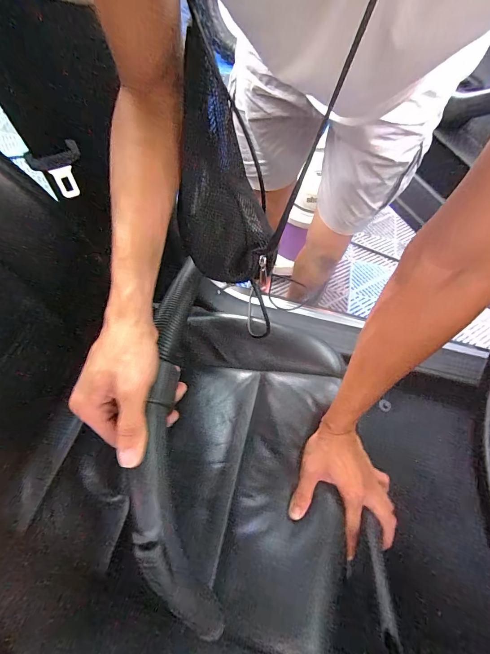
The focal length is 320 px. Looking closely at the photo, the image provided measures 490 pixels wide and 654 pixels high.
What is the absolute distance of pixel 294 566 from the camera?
1.208ft

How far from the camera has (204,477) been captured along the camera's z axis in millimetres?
454

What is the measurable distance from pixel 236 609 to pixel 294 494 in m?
0.133

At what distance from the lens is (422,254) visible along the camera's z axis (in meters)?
0.265

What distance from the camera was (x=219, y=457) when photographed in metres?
0.467

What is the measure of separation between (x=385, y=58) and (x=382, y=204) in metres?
0.440

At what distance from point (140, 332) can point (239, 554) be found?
30.3cm

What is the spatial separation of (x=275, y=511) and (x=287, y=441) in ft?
0.289

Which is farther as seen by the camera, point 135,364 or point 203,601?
point 203,601

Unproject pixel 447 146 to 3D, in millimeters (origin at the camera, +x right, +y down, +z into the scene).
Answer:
(464, -414, 727)

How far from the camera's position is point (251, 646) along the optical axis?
33.0 cm

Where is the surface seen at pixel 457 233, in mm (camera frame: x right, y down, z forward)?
(159, -70, 237)

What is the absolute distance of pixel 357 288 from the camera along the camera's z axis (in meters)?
1.294

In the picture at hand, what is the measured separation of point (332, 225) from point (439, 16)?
0.458 metres

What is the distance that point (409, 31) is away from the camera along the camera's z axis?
7.34 inches

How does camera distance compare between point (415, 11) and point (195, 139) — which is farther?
point (195, 139)

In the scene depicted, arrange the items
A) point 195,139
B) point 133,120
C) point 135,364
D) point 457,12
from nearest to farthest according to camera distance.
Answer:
point 457,12 → point 135,364 → point 133,120 → point 195,139

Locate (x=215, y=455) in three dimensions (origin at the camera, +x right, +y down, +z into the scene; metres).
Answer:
(-0.044, 0.190, 0.470)

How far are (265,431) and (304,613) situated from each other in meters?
0.200

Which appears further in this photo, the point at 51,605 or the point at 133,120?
the point at 51,605

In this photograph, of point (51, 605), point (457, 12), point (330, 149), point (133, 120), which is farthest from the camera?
point (330, 149)

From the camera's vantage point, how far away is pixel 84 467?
495 mm

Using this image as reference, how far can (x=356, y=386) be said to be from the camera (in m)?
0.365
